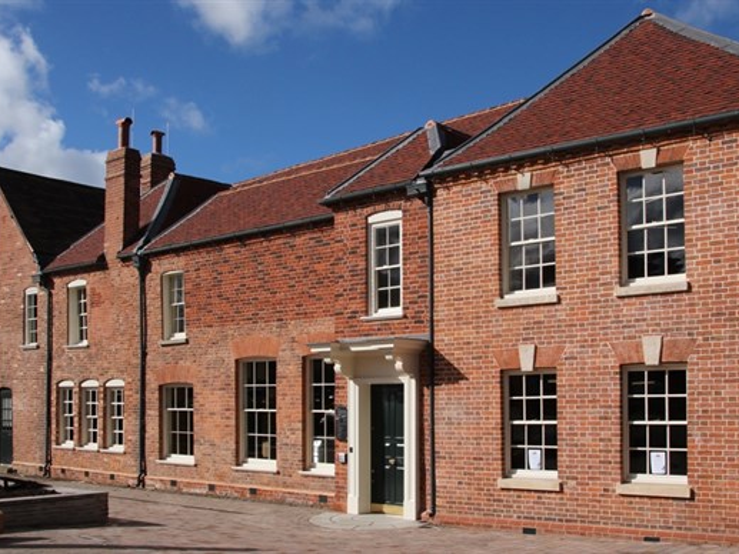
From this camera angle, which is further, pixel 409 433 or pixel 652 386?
pixel 409 433

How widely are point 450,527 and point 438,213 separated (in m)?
5.26

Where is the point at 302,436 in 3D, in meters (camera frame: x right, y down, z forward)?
(-1.38, 3.27, 20.12)

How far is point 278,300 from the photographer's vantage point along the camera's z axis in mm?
20999

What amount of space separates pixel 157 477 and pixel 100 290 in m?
5.59

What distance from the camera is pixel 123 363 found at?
2533cm

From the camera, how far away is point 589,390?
14.6 m

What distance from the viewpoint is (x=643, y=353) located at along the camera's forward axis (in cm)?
1404

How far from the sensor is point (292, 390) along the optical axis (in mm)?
20419

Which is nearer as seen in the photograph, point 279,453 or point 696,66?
point 696,66

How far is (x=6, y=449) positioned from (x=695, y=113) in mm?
23764

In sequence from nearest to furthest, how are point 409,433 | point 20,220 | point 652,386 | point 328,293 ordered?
point 652,386 → point 409,433 → point 328,293 → point 20,220

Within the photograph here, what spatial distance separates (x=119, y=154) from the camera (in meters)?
26.9

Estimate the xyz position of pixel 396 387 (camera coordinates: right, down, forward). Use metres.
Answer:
(0.49, 2.00, 17.64)

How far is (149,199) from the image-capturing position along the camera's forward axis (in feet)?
94.6

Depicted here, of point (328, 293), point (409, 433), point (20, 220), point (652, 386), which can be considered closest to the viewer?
point (652, 386)

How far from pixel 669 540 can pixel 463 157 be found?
6.89 m

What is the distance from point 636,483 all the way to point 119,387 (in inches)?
613

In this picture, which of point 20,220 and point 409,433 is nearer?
point 409,433

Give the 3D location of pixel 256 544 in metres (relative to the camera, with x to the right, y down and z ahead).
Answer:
(-1.68, 3.98, 14.54)

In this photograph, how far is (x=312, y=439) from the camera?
20.2 metres

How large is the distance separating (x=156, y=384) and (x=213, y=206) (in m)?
5.10

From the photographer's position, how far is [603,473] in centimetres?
1434
